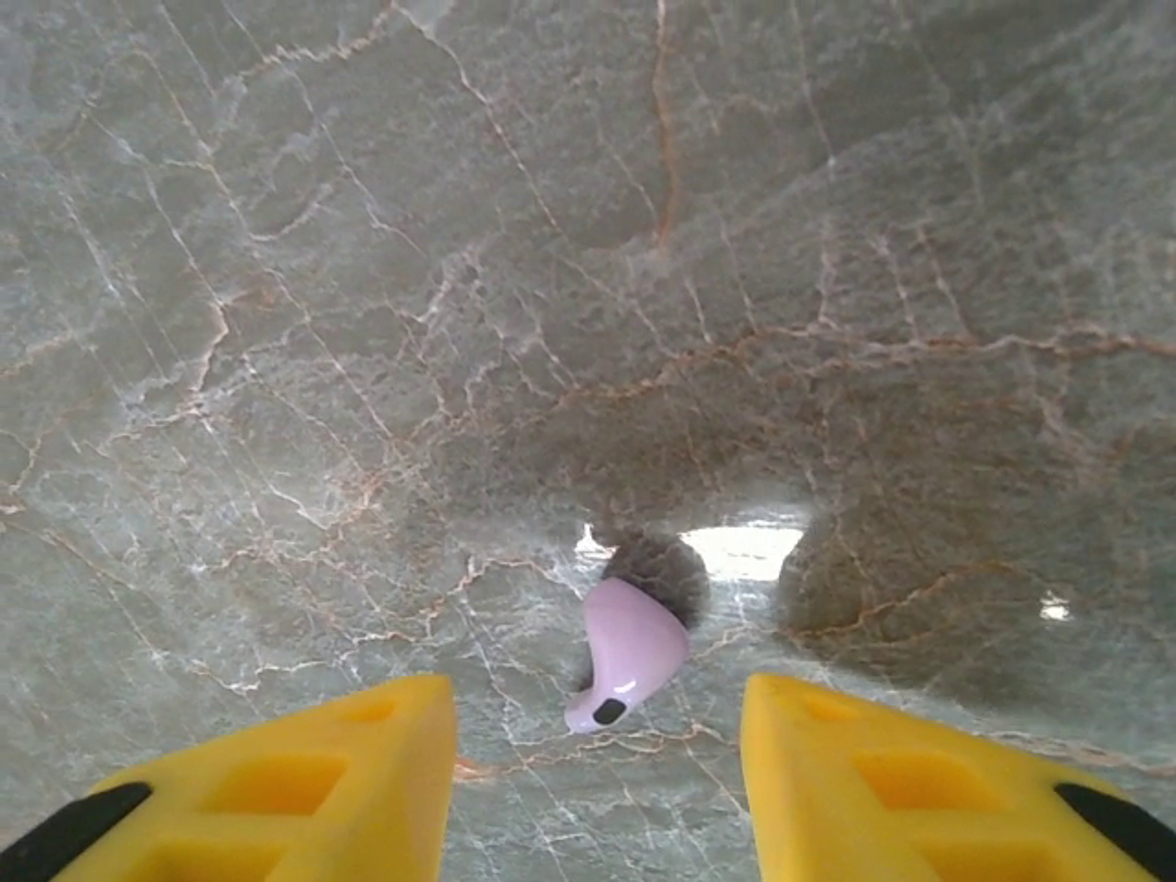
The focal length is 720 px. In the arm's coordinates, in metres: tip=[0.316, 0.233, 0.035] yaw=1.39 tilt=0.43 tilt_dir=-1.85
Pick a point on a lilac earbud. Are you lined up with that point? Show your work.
Lilac earbud: pixel (638, 644)
Spot straight below the gripper: (612, 681)
Offset right in the picture ≈ 0.003 m
Offset up in the picture ≈ 0.006 m
Picture right, in the arm's axes = (cos(yaw), sin(yaw)) = (cos(1.39), sin(1.39)) = (0.180, 0.984)
Picture up, in the arm's axes = (-sin(yaw), cos(yaw)) = (-0.984, 0.180)
Move = offset right * picture right + offset up * picture up = 0.003 * (0.180, 0.984) + 0.006 * (-0.984, 0.180) = (-0.005, 0.004) m
Goal = tip + move = (0.316, 0.233) + (-0.005, 0.004) = (0.311, 0.237) m
Length of the move = sqrt((-0.005)^2 + 0.004^2) = 0.006 m
Lined up (within 0.02 m)? 0.006 < 0.02, so yes
